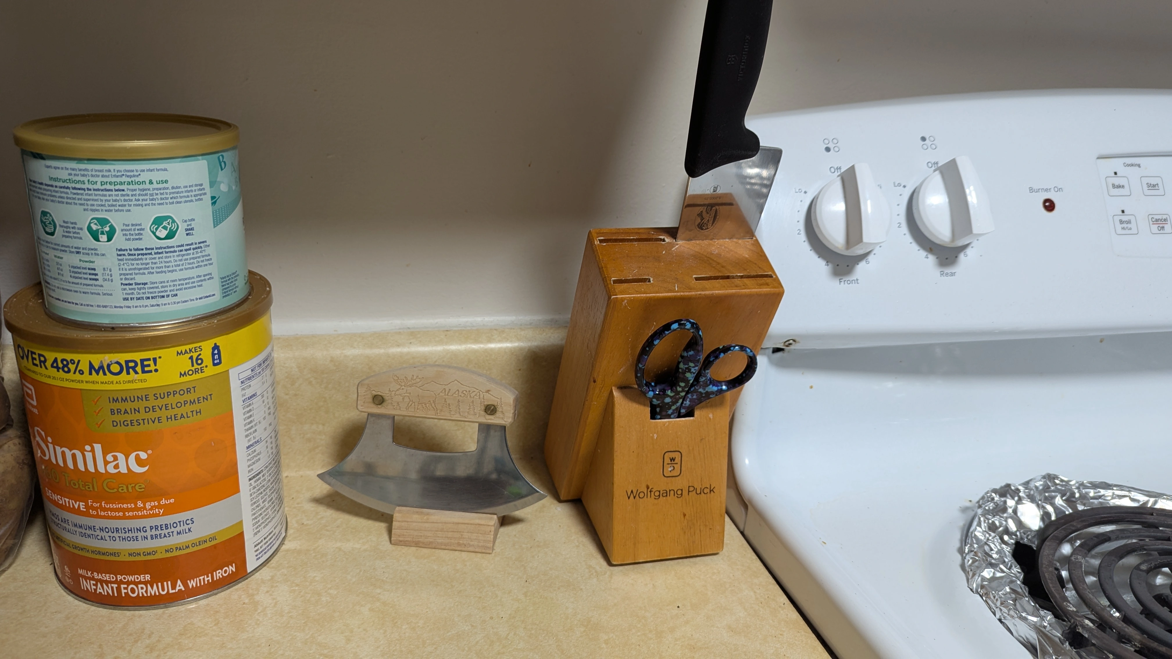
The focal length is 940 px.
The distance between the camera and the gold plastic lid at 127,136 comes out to 49.9 centimetres.
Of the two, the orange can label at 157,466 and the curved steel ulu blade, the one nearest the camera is the orange can label.
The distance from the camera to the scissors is 58.6 centimetres.
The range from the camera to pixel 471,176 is 67.0 centimetres.
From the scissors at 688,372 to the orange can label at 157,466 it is 31.5 centimetres.
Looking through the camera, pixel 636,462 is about 60.4 centimetres away.
